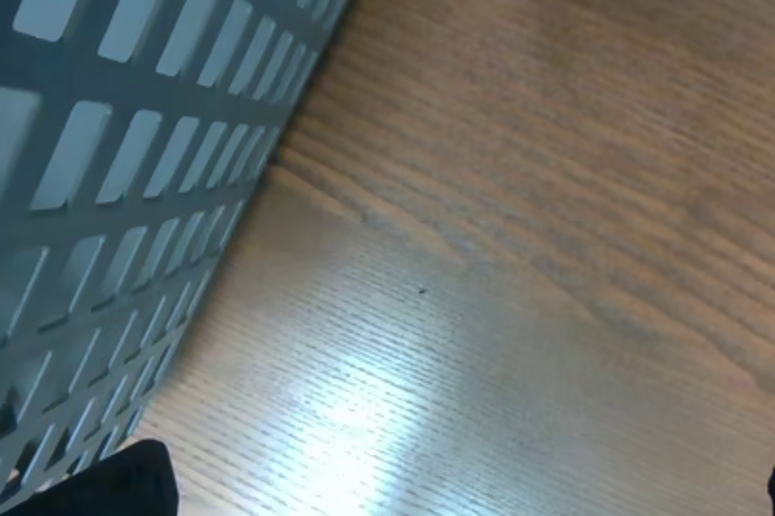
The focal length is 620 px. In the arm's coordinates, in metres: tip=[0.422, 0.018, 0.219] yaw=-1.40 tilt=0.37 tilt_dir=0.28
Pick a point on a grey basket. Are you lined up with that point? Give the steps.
Grey basket: at (63, 164)
Going straight down, the gripper lands at: (482, 286)
Gap right in the picture ≈ -0.090 m
Gap up in the picture ≈ 0.050 m
Picture right, in the arm's axes = (cos(yaw), sin(yaw)) = (cos(-1.40), sin(-1.40)) = (0.170, -0.985)
Picture up, in the arm's axes = (-sin(yaw), cos(yaw)) = (0.985, 0.170)
Move = gap right * picture right + gap up * picture up = -0.090 * (0.170, -0.985) + 0.050 * (0.985, 0.170) = (0.034, 0.097) m
Target = tip + move = (0.422, 0.018) + (0.034, 0.097) = (0.456, 0.115) m
Length of the move = sqrt(0.034^2 + 0.097^2) = 0.103 m
Lined up (within 0.02 m)? 0.103 >= 0.02, so no
